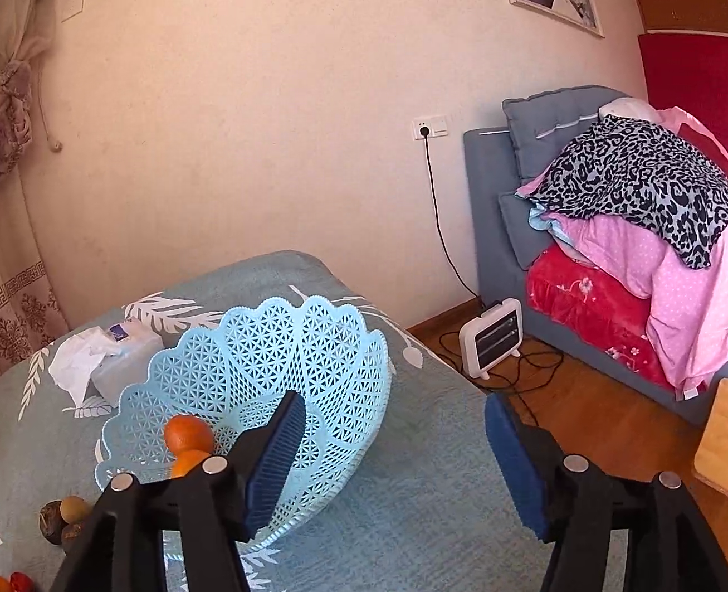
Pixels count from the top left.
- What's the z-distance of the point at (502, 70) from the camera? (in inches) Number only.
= 51.2
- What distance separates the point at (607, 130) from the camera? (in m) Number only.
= 1.060
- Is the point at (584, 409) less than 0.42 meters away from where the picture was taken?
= nope
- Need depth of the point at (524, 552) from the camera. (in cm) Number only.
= 11.3
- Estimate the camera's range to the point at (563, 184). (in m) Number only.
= 1.119
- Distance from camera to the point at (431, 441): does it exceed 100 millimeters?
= yep
